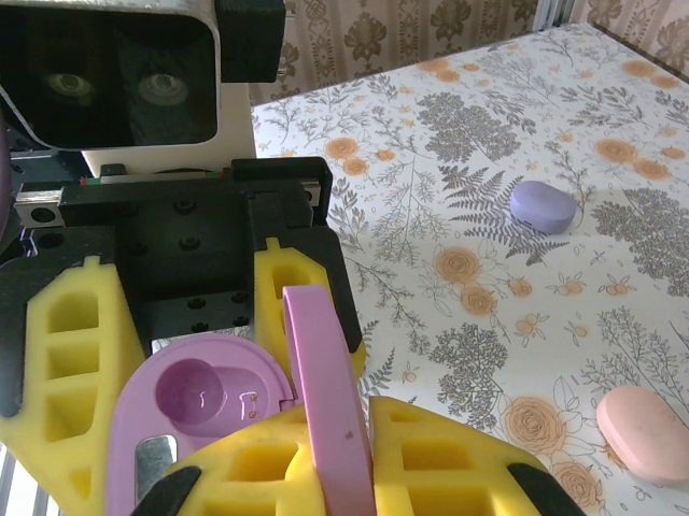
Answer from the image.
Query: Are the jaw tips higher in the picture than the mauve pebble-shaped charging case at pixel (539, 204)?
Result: no
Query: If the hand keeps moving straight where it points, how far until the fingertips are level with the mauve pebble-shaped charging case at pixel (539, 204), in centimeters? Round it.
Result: 30
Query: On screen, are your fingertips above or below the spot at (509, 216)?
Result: below
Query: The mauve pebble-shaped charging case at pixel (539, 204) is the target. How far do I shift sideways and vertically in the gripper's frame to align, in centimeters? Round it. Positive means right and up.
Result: (18, -5)
